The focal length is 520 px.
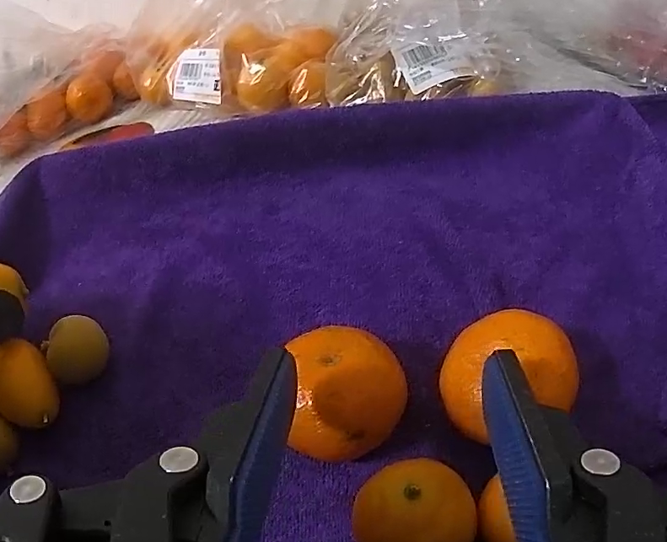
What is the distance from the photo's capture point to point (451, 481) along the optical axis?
11.4 centimetres

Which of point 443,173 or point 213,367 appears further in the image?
point 443,173

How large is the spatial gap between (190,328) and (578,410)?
146 mm

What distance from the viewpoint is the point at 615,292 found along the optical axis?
0.171 metres

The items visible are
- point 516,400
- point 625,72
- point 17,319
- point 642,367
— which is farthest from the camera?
point 625,72

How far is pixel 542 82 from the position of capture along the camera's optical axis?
0.819 feet

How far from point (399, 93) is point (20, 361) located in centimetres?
22.7

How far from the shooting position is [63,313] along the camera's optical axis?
224mm

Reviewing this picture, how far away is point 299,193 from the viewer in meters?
0.248

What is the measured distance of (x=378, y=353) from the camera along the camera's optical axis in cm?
14.7

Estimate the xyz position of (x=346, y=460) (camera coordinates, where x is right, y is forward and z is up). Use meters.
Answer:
(0.003, 0.147, -0.056)

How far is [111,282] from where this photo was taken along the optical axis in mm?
231

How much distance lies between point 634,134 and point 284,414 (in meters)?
0.180

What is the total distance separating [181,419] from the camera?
6.87 inches

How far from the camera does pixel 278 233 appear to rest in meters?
0.231

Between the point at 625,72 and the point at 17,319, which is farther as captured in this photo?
the point at 625,72

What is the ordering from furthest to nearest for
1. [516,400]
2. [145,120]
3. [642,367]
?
[145,120] > [642,367] > [516,400]

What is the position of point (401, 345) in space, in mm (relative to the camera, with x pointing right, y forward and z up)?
(23, 178, -26)

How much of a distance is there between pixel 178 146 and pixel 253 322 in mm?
112

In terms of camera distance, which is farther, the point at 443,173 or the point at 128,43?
the point at 128,43

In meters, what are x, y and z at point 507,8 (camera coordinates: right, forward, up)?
(0.085, 0.227, 0.132)

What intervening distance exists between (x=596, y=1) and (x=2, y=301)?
0.958 feet

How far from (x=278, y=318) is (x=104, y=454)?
0.086 metres
